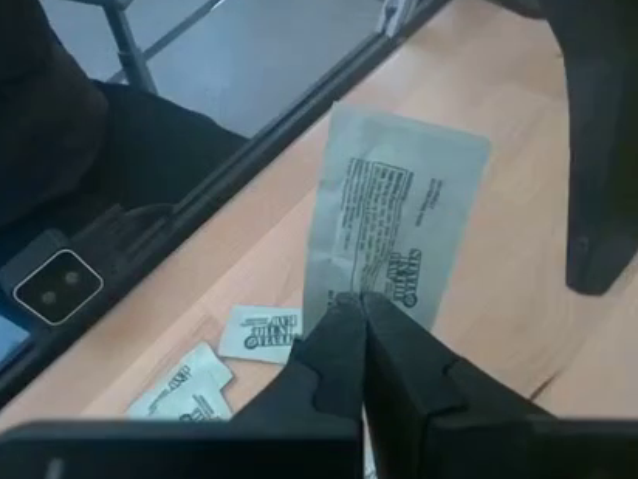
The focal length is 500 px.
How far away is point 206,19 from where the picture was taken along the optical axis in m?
2.276

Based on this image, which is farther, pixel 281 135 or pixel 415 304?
pixel 281 135

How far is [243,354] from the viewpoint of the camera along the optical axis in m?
0.292

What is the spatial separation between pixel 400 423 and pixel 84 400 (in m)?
0.287

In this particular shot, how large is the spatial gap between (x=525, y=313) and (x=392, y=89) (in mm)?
205

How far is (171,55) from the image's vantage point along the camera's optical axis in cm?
218.0

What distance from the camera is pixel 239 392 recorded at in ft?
0.921

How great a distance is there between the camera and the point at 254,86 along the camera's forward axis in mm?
1906

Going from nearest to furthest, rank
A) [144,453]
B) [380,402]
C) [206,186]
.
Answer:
1. [144,453]
2. [380,402]
3. [206,186]

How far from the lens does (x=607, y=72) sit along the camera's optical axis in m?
0.117

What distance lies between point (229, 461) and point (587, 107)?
121mm

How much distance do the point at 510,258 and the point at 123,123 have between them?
73.1cm

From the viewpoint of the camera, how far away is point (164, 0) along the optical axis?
249.8cm

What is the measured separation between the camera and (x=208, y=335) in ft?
1.006

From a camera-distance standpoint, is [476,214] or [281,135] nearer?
[476,214]

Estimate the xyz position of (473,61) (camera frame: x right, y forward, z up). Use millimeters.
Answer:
(117, 389, 136)

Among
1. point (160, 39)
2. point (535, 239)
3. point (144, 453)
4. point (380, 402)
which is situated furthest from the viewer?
point (160, 39)

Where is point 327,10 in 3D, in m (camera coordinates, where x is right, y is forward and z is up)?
(0.033, 2.074, 0.942)

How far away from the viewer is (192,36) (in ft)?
7.308

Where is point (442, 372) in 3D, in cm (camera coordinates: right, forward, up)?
(1.8, 7.3, -1.9)

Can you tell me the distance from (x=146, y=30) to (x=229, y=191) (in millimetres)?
2343

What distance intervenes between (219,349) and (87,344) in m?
0.097

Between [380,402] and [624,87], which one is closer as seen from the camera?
[380,402]
